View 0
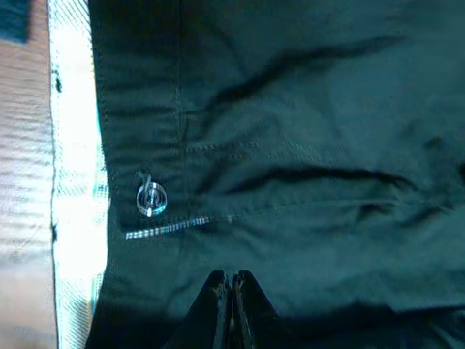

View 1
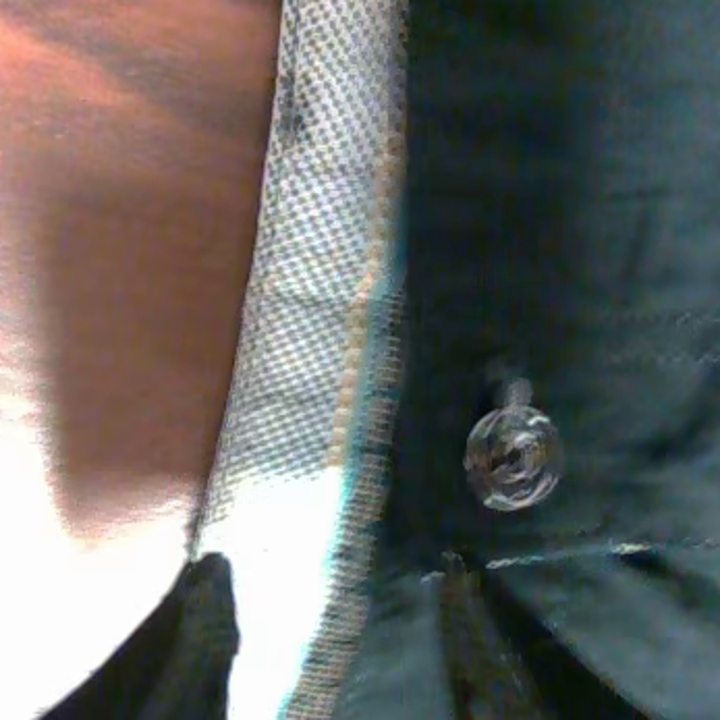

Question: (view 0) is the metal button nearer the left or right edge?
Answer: Left

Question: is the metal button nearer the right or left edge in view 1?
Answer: Right

